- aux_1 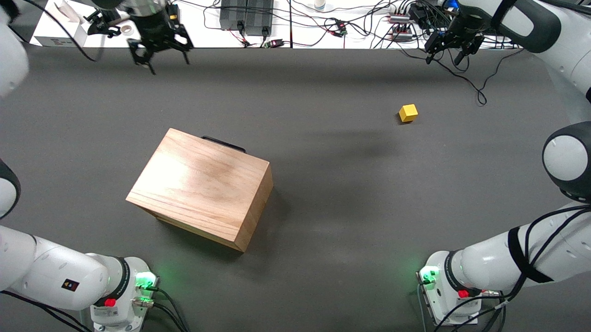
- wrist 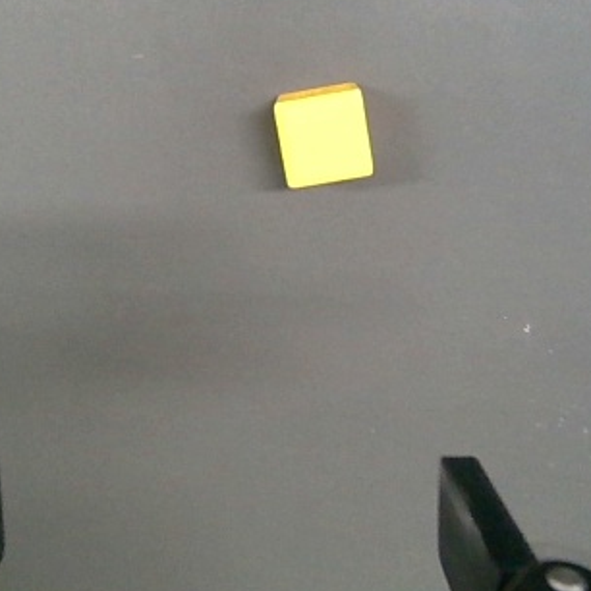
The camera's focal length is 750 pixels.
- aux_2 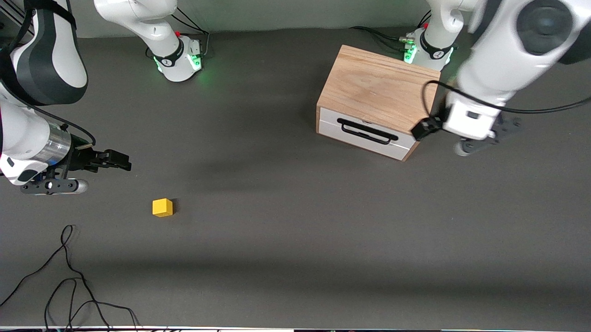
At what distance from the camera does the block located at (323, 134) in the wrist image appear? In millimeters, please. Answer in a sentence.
The range from the camera to the block located at (323, 134) in the wrist image is 418 millimeters.
